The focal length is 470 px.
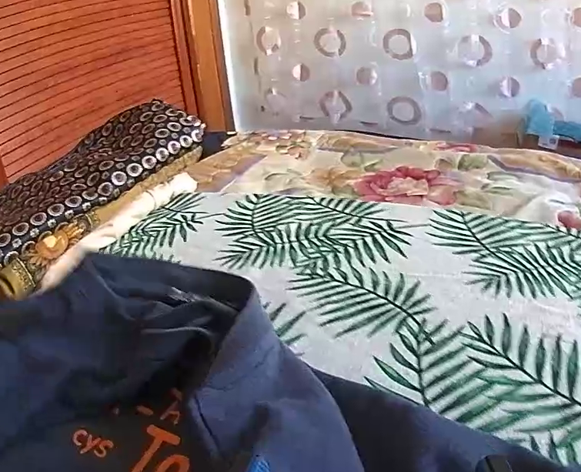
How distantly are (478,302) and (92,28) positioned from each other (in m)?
1.114

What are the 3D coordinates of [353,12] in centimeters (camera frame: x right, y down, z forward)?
(23.1, -100.2, 194.7)

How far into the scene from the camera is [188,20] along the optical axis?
1.326m

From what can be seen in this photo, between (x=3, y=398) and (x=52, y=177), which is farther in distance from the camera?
(x=52, y=177)

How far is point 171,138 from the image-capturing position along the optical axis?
1.651 ft

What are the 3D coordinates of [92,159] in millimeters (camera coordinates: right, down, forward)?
(-211, -89, 478)

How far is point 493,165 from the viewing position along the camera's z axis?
119.1 centimetres

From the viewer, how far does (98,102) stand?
108.5cm

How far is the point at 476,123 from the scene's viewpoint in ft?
6.316

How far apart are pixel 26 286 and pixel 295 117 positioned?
80.50 inches

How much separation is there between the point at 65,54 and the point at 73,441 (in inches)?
39.62

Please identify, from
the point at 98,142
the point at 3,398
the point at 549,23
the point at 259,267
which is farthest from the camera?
the point at 549,23

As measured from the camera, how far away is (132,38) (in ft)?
3.773

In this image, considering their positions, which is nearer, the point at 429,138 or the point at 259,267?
the point at 259,267

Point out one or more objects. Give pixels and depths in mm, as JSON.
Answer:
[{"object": "small navy shirt", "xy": [68, 403], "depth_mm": 236}, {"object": "palm-leaf cover", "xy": [490, 296], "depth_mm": 286}]

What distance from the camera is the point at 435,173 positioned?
1.176 meters

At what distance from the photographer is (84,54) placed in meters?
1.018

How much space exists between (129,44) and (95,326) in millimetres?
1114
